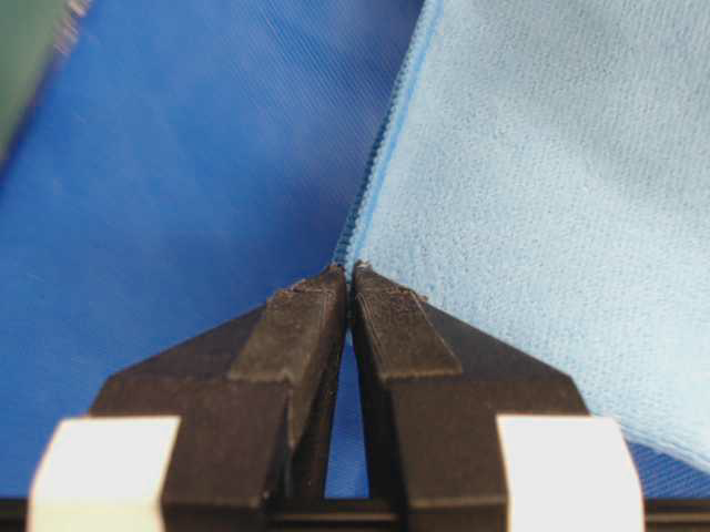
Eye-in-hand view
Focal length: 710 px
**Question:** Could you estimate how far the point at <657, 207> is from the camera?
**Answer:** 18.0 cm

**Question:** Seen from the camera, which is farther off, the point at <82, 49> or the point at <237, 331>?
**Answer:** the point at <82, 49>

**Question:** delta depth the point at <445, 253> vs the point at <470, 415>?
**Answer:** 10.1 cm

**Question:** How far does the point at <554, 388> lie from the point of view of this shot?
**Answer:** 8.3 cm

**Question:** How far off is the point at <424, 437> from whoever took this picture?
**Answer:** 7.7 cm

**Question:** Distance, the point at <445, 253> to the point at <237, 331>?
**Answer:** 8.1 cm

**Question:** how far is it the point at <657, 207> to the point at <424, 437>
**Answer:** 13.0 cm

**Question:** Tell me how far it is between the point at <82, 49> and the point at <470, 415>.
**Answer:** 19.2 cm

